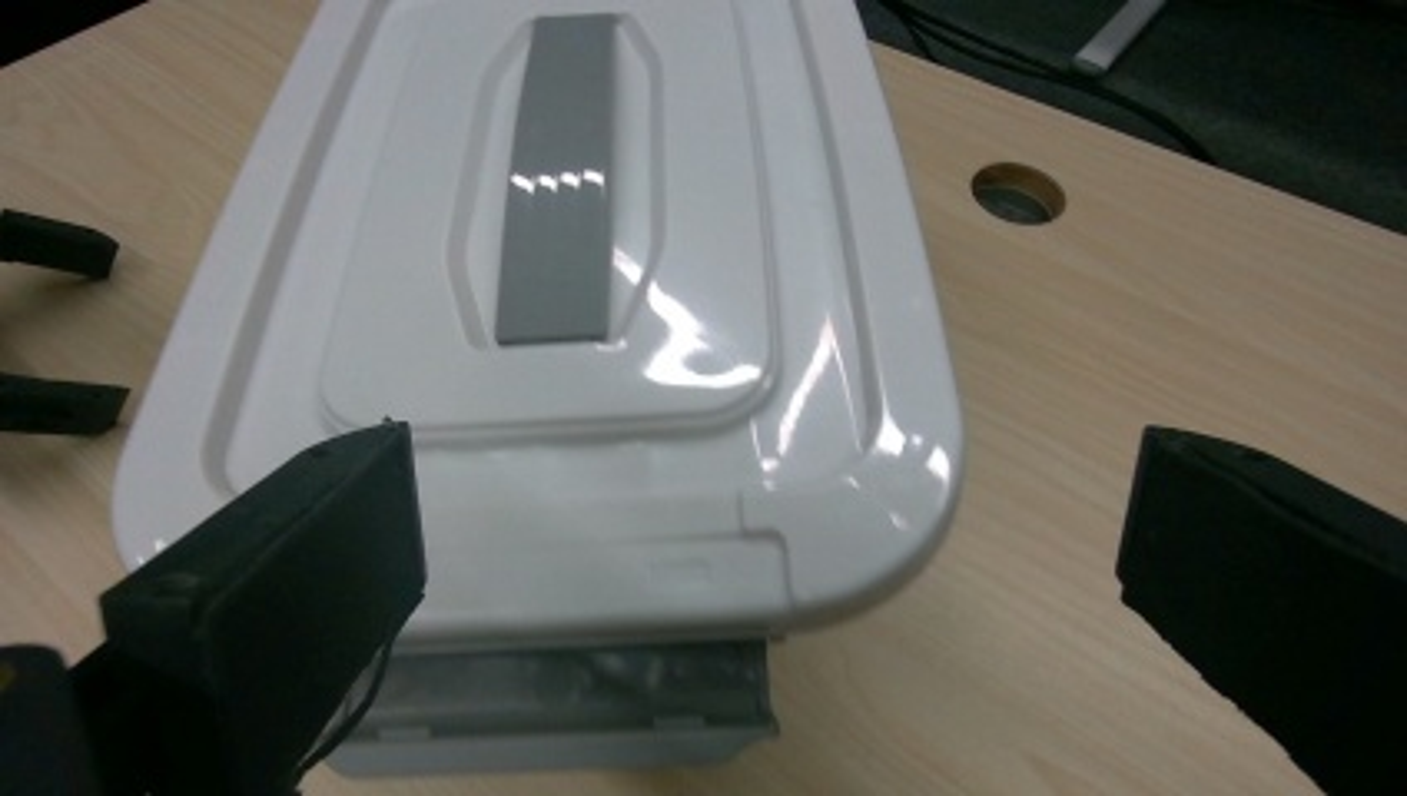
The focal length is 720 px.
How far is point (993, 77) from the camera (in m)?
1.49
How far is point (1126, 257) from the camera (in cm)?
35.9
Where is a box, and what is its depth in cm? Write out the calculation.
Pixel: (416, 313)
Edge pixels: (150, 386), (954, 386)
Size in the image = 954 − 150 = 804 px
Physical size ≈ 17.1 cm
Distance = focal length × physical size ÷ size in the image = 720 × 17.1 ÷ 804 = 15.3 cm
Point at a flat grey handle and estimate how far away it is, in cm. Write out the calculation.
Pixel: (562, 184)
Edge pixels: (508, 177), (607, 181)
Size in the image = √((607 − 508)² + (181 − 177)²) = 99 px
Physical size ≈ 2.7 cm
Distance = focal length × physical size ÷ size in the image = 720 × 2.7 ÷ 99 = 19.6 cm
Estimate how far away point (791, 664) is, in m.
0.25
